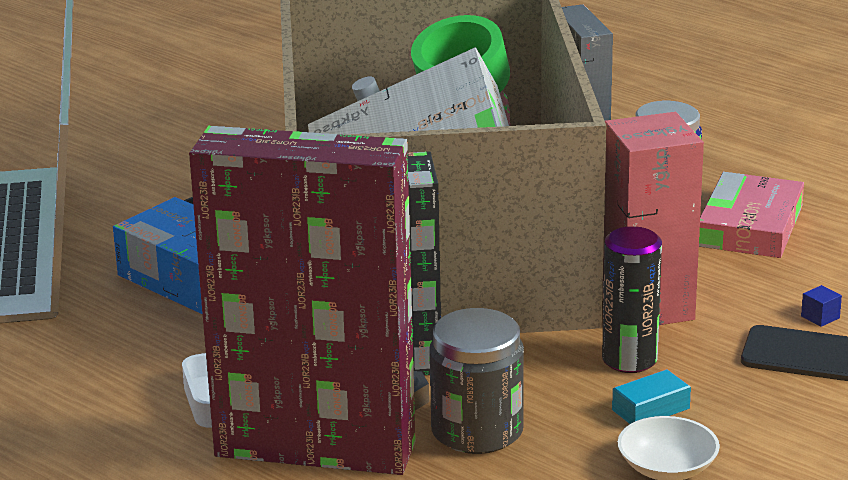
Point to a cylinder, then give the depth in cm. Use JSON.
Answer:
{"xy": [365, 87], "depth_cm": 214.3}

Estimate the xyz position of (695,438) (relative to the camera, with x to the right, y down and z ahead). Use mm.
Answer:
(241, 176, 1791)

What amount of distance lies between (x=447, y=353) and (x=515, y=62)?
1.974ft

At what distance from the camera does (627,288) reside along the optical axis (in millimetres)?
1870

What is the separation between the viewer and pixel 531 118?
2310mm

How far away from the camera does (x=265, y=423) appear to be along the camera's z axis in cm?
177.7

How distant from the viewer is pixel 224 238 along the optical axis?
169.6cm

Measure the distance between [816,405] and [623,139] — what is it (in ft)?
1.010

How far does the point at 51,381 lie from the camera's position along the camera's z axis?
6.317ft

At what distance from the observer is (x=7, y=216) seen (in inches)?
86.87

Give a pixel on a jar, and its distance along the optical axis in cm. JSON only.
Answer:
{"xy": [477, 380], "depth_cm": 175.8}

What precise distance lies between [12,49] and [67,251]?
23.41 inches

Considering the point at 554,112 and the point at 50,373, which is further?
the point at 554,112

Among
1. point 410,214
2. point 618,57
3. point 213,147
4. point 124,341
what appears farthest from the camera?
point 618,57

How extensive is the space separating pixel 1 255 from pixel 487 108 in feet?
1.785

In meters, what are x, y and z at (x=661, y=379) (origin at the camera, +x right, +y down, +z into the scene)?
(0.219, 0.128, 1.856)

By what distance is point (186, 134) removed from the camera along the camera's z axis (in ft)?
7.931

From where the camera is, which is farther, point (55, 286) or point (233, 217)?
point (55, 286)

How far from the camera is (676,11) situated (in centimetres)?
273.7
